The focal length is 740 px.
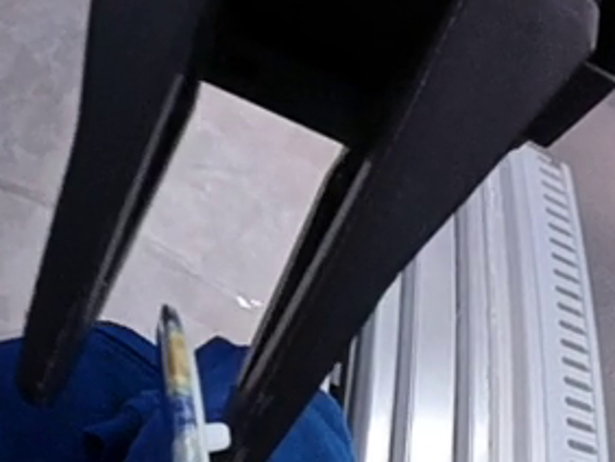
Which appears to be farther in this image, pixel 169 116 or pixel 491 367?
pixel 491 367

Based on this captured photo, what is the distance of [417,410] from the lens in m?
0.292

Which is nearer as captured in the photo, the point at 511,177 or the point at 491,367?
the point at 491,367

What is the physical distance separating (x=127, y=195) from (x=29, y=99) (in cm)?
22.1

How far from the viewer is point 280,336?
0.323 ft

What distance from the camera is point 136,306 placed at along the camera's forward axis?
26.3 centimetres

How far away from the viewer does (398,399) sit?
11.47 inches

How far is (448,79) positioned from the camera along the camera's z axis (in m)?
0.097

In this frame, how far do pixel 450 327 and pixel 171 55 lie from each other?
0.253 metres

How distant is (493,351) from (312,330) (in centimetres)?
24.9

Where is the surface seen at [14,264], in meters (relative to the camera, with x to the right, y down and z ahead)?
(-0.100, 0.012, 0.249)

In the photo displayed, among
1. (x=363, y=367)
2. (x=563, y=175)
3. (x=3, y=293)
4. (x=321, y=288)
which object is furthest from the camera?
(x=563, y=175)

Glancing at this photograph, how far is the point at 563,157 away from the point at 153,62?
1.314 feet

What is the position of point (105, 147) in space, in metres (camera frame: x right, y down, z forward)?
(-0.026, -0.011, 0.097)

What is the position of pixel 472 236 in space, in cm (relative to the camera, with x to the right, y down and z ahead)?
(8.0, 0.3, 36.8)

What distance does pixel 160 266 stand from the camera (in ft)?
0.909

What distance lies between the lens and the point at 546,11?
0.325ft

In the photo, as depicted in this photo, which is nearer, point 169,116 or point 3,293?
point 169,116

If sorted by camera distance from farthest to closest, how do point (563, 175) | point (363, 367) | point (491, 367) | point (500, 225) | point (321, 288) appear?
point (563, 175) → point (500, 225) → point (491, 367) → point (363, 367) → point (321, 288)

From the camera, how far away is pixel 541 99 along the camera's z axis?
0.100 m

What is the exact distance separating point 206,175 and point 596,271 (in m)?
0.224

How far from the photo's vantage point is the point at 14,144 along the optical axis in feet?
0.914

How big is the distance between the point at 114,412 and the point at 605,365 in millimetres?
246
